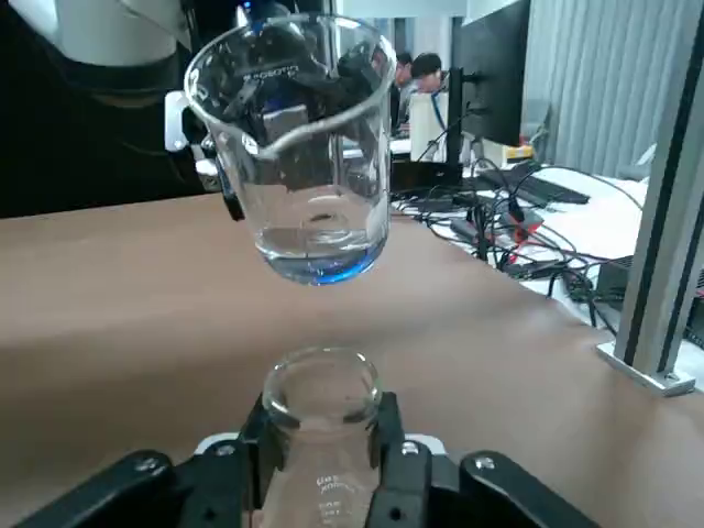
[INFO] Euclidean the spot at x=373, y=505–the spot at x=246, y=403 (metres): 0.36
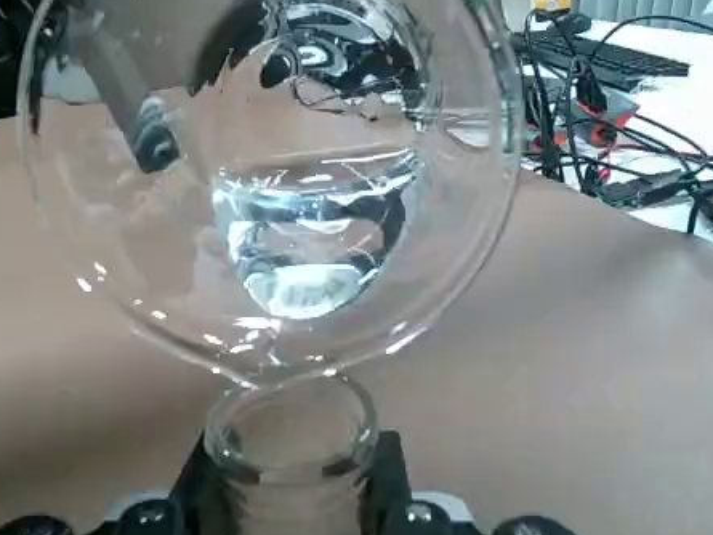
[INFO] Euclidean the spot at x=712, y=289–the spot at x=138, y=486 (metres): 0.40
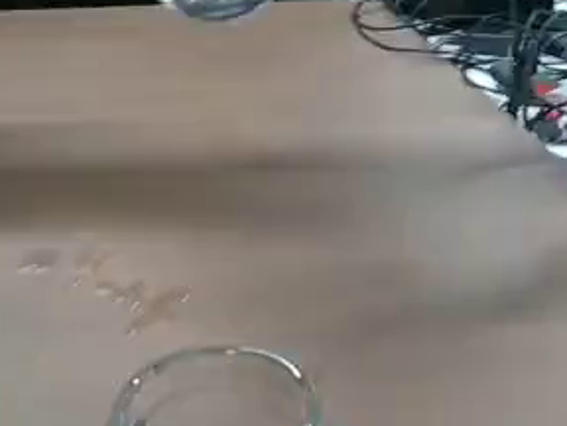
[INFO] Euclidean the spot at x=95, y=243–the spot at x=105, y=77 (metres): 0.54
